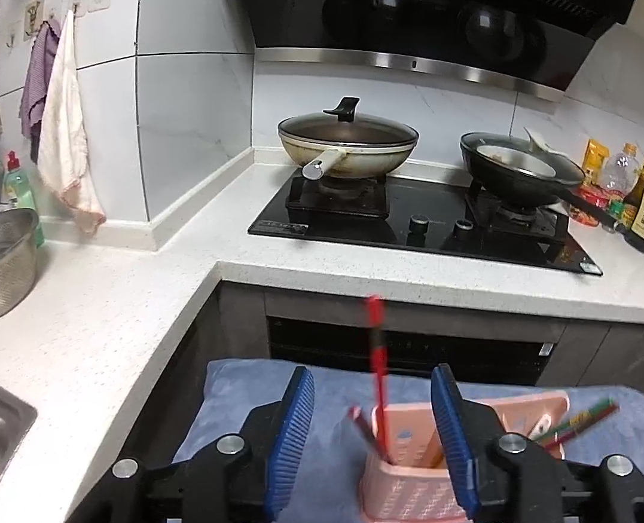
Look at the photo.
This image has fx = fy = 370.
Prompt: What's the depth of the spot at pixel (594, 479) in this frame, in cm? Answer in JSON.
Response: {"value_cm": 5.6}

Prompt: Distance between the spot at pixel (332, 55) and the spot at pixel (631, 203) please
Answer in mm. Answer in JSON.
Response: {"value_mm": 976}

